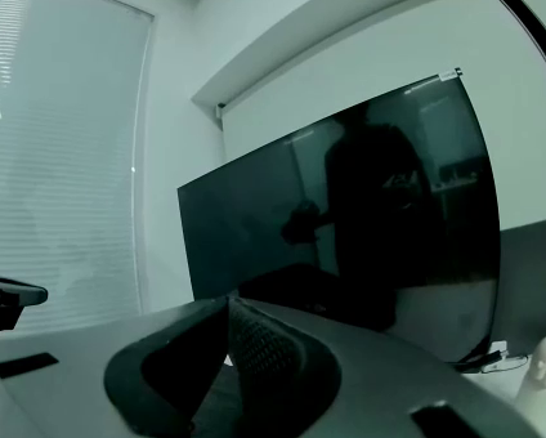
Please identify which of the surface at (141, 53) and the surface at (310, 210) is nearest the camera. The surface at (310, 210), by the look of it.
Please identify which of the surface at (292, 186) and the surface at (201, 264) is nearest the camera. The surface at (292, 186), by the look of it.
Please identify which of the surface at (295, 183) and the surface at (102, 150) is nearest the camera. The surface at (295, 183), by the look of it.
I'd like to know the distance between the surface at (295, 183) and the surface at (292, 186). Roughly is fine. Roughly 6 mm.
